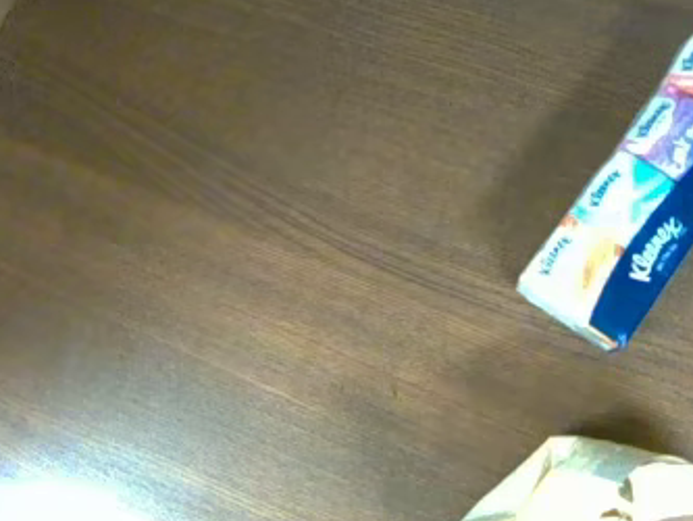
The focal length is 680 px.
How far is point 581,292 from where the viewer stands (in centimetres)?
40.0

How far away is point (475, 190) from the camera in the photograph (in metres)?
0.487

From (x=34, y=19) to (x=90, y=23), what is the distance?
5.6 centimetres

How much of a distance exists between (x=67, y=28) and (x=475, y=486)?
1.638ft

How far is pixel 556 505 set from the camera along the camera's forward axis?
37.7 centimetres

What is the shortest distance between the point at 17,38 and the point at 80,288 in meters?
0.241

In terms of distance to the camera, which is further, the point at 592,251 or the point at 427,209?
the point at 427,209

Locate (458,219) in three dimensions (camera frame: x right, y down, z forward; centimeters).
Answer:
(8.2, -3.0, 48.5)

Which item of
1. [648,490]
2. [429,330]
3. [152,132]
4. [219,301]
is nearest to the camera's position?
[648,490]

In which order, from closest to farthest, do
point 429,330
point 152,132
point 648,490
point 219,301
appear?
point 648,490, point 429,330, point 219,301, point 152,132

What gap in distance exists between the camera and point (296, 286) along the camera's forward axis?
49.9cm

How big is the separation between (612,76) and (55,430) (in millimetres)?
487

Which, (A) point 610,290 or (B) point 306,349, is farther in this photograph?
(B) point 306,349

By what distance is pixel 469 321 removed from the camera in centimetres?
46.8

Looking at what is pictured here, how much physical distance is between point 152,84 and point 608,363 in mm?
413

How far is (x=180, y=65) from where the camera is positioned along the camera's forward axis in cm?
55.9

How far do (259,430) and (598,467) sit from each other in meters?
0.227

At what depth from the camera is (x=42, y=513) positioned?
1.646 ft

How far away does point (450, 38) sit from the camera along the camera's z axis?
1.693ft

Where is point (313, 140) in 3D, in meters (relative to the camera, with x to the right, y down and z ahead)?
(-0.025, -0.093, 0.520)

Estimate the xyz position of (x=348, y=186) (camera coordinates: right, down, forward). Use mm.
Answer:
(2, -56, 506)

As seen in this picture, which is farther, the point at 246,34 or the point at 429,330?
the point at 246,34

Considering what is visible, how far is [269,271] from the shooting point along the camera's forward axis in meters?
0.505
